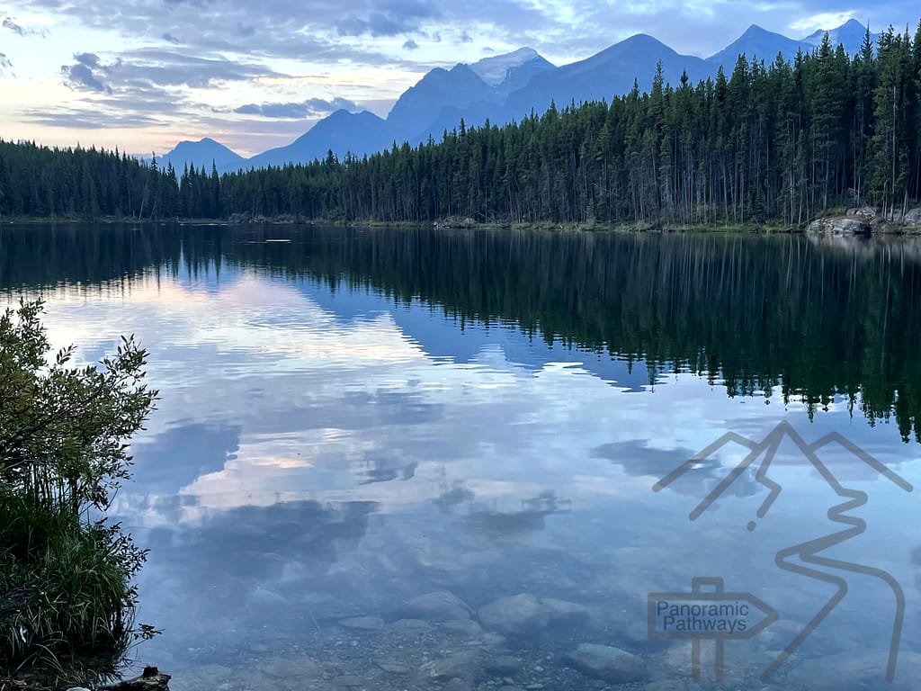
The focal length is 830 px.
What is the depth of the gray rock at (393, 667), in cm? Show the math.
Edges: (376, 664), (410, 669)
True size ≈ 35.1 cm
Size in the image = √((410 − 376)² + (669 − 664)²) = 34 px
Depth = focal length × true size ÷ size in the image = 830 × 35.1 ÷ 34 = 856.9 cm
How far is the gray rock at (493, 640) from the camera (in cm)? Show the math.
Edges: (481, 640), (507, 640)
True size ≈ 29.1 cm
Size in the image = 507 − 481 = 26 px
Depth = focal length × true size ÷ size in the image = 830 × 29.1 ÷ 26 = 929.0 cm
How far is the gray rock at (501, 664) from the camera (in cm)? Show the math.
Edges: (485, 665), (521, 665)
True size ≈ 37.3 cm
Size in the image = 521 − 485 = 36 px
Depth = focal length × true size ÷ size in the image = 830 × 37.3 ÷ 36 = 860.0 cm
